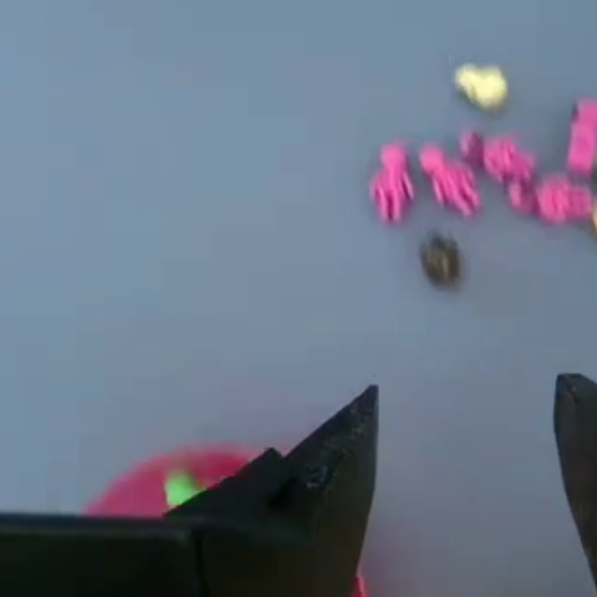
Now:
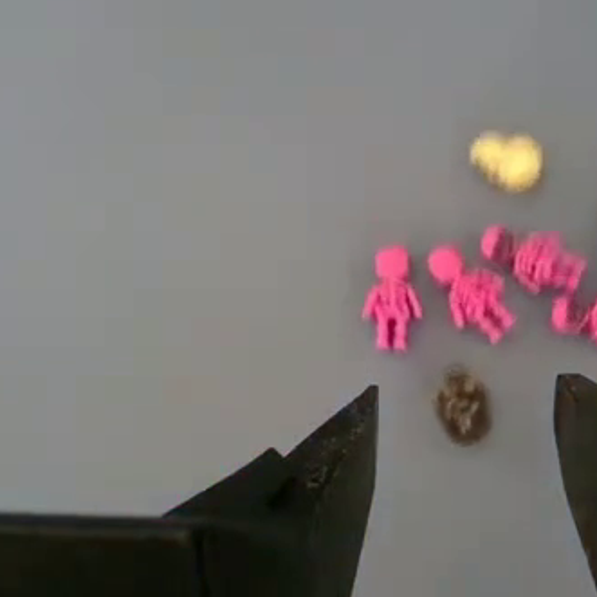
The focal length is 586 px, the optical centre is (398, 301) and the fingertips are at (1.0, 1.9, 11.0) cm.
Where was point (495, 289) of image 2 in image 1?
[467, 177]
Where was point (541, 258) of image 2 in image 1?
[503, 156]
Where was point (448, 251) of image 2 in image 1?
[434, 148]
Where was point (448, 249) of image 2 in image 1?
[434, 146]
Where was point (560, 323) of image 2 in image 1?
[515, 203]
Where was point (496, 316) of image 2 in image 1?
[468, 197]
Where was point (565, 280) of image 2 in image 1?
[520, 171]
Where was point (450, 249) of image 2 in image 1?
[435, 146]
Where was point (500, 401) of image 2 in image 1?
[470, 257]
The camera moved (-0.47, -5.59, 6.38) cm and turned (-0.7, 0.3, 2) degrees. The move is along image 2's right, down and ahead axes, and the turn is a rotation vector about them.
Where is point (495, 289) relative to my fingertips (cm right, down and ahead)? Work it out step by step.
Match in image 1: (467, 177)
Lens distortion: small
With the camera's turn undone = (467, 177) rotated by (0.7, -0.3, -2) degrees = (460, 167)
Disparity in y = 167 - 289 = -122 px
Pixels from centre = 167 - 301 = -134 px
Depth = (focal length × move down - pixels from centre × move ahead) / disparity = (586 × (-5.59) - (-134) × 6.38) / (-122) = (-3275.74 - (-854.92)) / (-122) = -2420.82 / (-122) = 19.8 cm
Right of the camera = (x - centre x) × depth / focal length = (495 - 398) × 19.8 / 586 = 3.3 cm
Down from the camera = (y - centre y) × depth / focal length = (289 - 301) × 19.8 / 586 = -0.4 cm
Offset = (right, down, depth) - fingertips = (3.3, -0.4, 19.8) - (1.0, 1.9, 11.0) = (2.3, -2.3, 8.8) cm
Between the fingers? no
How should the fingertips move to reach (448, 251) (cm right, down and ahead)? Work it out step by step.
Match in image 1: (434, 148)
Lens distortion: small
With the camera's turn undone = (434, 148) rotated by (0.7, -0.3, -2) degrees = (426, 139)
Disparity in y = 139 - 251 = -112 px
Pixels from centre = 139 - 301 = -162 px
Depth = (focal length × move down - pixels from centre × move ahead) / disparity = (586 × (-5.59) - (-162) × 6.38) / (-112) = (-3275.74 - (-1033.56)) / (-112) = -2242.18 / (-112) = 20.0 cm
Right of the camera = (x - centre x) × depth / focal length = (448 - 398) × 20.0 / 586 = 1.7 cm
Down from the camera = (y - centre y) × depth / focal length = (251 - 301) × 20.0 / 586 = -1.7 cm
Offset = (right, down, depth) - fingertips = (1.7, -1.7, 20.0) - (1.0, 1.9, 11.0) = (0.7, -3.6, 9.0) cm
Between the fingers? no
